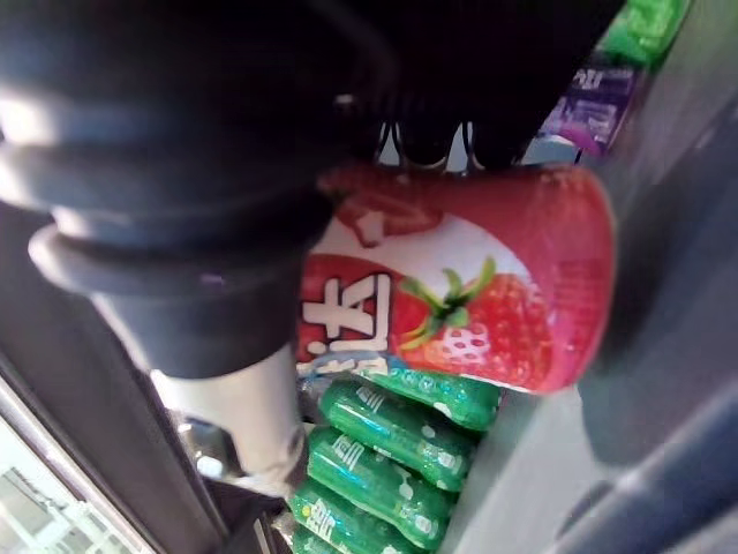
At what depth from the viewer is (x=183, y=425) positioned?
0.260 feet

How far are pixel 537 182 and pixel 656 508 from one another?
0.206ft

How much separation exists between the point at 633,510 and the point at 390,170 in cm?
8.1

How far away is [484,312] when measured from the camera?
0.078 m

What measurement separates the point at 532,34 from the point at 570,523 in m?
0.099

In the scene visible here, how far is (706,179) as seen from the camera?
0.065m

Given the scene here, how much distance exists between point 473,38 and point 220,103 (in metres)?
0.048

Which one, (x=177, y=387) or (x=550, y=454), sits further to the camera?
(x=550, y=454)

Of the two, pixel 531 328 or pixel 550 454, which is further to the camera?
pixel 550 454

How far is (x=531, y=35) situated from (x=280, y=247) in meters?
0.060

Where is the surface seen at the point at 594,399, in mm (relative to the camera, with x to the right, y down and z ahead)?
(55, 25, 81)

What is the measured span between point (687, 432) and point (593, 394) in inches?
1.47

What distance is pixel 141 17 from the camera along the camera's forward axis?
0.038 meters

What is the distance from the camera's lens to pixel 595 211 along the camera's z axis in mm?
71

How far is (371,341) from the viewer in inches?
3.29

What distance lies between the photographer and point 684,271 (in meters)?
0.062

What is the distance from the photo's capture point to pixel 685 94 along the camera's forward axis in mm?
92

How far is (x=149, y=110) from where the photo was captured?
0.042 m

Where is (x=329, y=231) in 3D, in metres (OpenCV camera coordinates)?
(-0.007, -0.014, 0.080)

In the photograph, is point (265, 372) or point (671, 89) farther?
point (671, 89)

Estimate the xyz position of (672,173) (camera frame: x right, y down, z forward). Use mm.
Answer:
(74, -28, 82)
